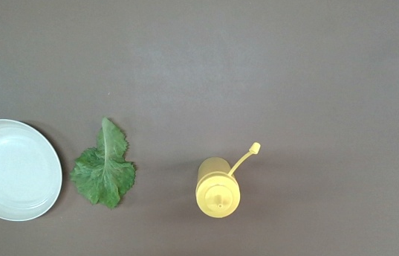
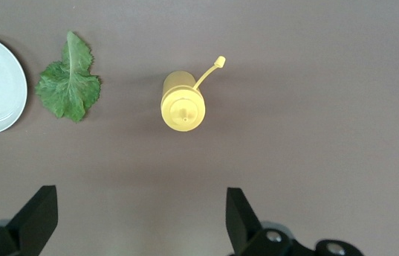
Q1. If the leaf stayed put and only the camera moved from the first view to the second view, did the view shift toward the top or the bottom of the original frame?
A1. The bottom.

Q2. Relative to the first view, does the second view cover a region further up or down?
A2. Down.

